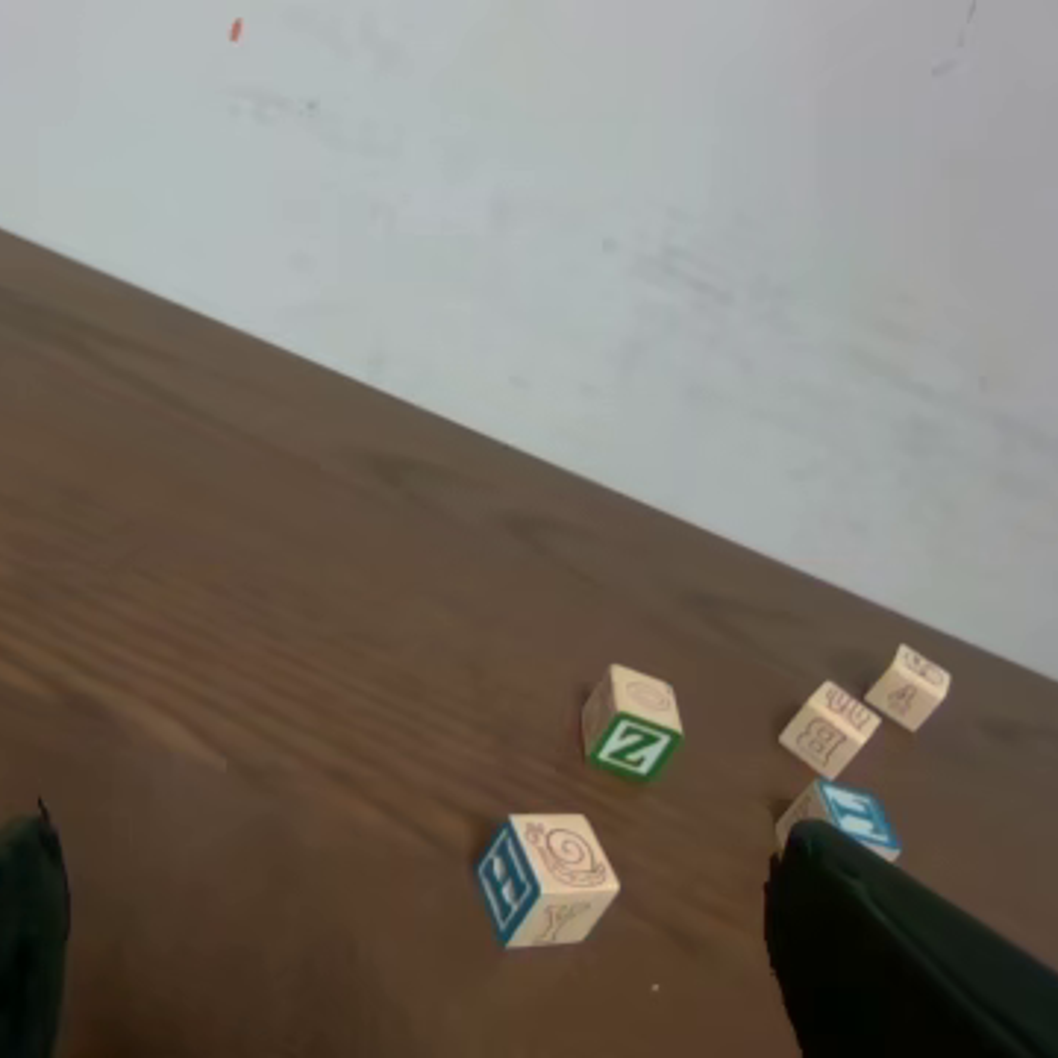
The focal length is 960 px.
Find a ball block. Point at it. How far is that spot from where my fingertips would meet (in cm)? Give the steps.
Where the fingertips would meet: pixel (413, 868), depth ≈ 9.5 cm
Ball block: pixel (830, 733), depth ≈ 43.5 cm
Forward = object depth - fingertip depth = 43.5 - 9.5 = 34.0 cm
Right of the fingertips ≈ 18.7 cm
Down from the fingertips ≈ 5.9 cm
Straight-line distance = √(forward² + right² + down²) = √(34.0² + 18.7² + 5.9²) = 39.2 cm
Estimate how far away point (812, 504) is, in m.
0.60
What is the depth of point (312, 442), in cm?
52.3
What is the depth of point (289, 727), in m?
0.34
